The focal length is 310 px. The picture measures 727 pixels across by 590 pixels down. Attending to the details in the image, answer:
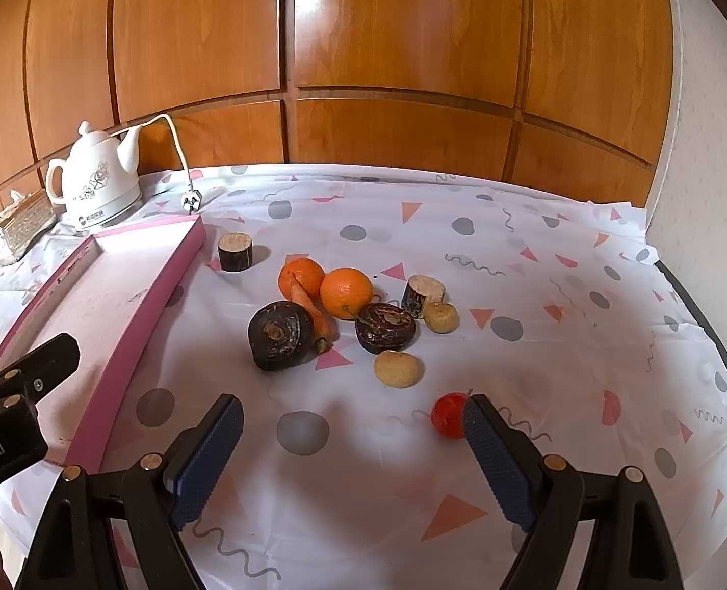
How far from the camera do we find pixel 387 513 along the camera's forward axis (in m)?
0.131

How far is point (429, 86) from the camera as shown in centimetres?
41.4

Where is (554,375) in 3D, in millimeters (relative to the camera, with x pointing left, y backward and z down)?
(-152, -209, 62)

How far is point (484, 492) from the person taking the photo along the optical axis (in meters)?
0.138

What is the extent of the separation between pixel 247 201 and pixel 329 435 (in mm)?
373

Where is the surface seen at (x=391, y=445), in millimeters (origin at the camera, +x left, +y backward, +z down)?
(-17, -166, 86)

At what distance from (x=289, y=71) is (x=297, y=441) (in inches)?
20.73

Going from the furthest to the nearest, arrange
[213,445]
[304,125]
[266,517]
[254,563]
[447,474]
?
[304,125]
[447,474]
[266,517]
[254,563]
[213,445]

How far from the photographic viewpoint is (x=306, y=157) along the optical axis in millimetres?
503

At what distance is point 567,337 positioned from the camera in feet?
0.800

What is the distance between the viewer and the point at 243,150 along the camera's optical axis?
0.491 metres

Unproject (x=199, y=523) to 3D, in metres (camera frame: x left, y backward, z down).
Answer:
(0.084, -0.114, 0.118)

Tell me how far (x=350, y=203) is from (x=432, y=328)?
0.210 metres

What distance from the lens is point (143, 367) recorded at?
0.188m

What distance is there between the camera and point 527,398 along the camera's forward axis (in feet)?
0.632

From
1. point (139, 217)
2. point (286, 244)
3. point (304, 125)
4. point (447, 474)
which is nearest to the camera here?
point (447, 474)

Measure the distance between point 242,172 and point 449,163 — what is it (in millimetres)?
351

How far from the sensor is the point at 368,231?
0.370 metres

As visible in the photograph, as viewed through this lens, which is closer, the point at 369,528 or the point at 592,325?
the point at 369,528

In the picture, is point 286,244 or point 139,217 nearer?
point 286,244

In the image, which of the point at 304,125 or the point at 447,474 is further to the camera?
the point at 304,125

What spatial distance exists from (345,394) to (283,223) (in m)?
0.249

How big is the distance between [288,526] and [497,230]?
38.8cm
